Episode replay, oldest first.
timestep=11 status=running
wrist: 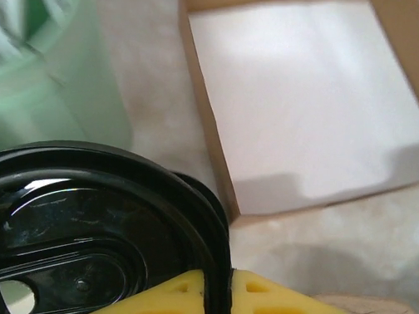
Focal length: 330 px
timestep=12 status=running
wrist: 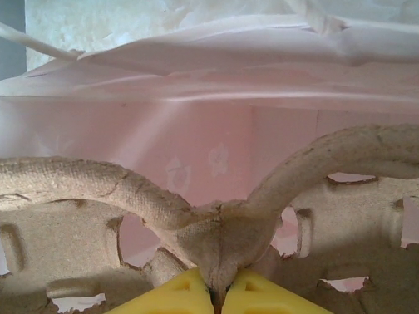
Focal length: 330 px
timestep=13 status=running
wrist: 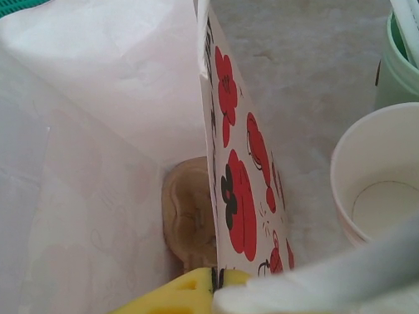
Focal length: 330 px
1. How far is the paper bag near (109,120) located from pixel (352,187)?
The distance separating the paper bag near (109,120) and pixel (352,187) is roughly 192 mm.
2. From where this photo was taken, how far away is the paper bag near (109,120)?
The z-distance from the camera to the paper bag near (109,120) is 241 mm.
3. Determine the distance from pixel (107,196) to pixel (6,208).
In the real scene, pixel (107,196) and pixel (6,208) are separated by 82 mm, point to point.
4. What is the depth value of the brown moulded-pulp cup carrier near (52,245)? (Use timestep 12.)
Seen from the camera, the brown moulded-pulp cup carrier near (52,245) lies at a depth of 111 mm.
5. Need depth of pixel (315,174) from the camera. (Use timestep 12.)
Pixel (315,174) lies at roughly 81 mm from the camera.
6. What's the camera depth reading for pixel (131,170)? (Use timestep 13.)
The estimated depth of pixel (131,170) from the camera is 275 mm.
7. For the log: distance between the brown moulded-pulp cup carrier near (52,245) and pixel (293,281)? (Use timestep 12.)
In the real scene, the brown moulded-pulp cup carrier near (52,245) and pixel (293,281) are separated by 84 mm, point to point.
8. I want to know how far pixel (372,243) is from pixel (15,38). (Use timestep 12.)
A straight line from pixel (372,243) to pixel (15,38) would be 679 mm long.
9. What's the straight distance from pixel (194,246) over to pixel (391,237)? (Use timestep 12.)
Measured point to point, pixel (194,246) and pixel (391,237) are 70 mm apart.
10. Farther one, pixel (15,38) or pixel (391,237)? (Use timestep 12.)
Between pixel (391,237) and pixel (15,38), the one that lies farther from the camera is pixel (15,38).
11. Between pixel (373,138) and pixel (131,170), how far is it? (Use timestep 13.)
A string stretched from pixel (131,170) to pixel (373,138) would measure 185 mm.
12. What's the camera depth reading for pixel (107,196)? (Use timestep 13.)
The distance between the lens and pixel (107,196) is 238 mm.
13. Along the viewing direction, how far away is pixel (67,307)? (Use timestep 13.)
Seen from the camera, pixel (67,307) lies at a depth of 183 mm.
